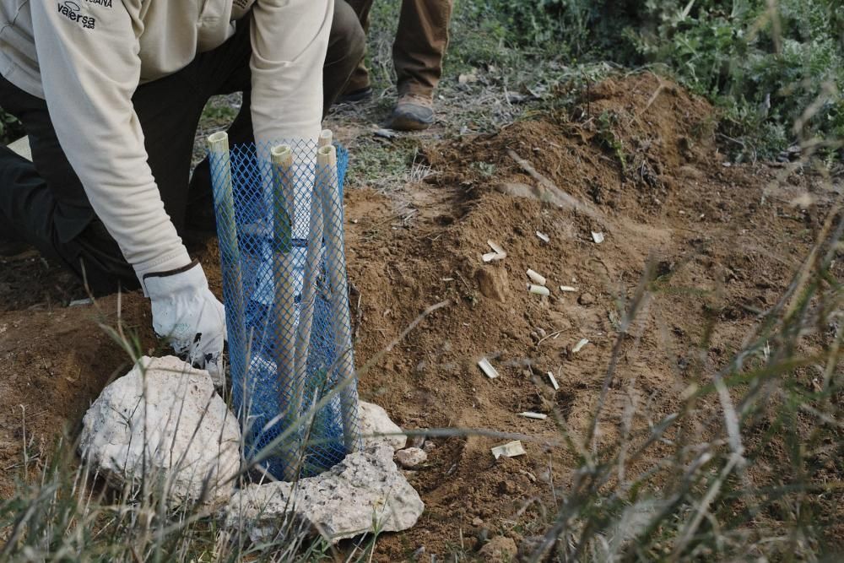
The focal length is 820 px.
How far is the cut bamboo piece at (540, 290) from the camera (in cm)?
290.5
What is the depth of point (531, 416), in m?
2.408
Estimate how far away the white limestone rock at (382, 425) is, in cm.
231.6
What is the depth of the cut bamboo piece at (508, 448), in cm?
225.6
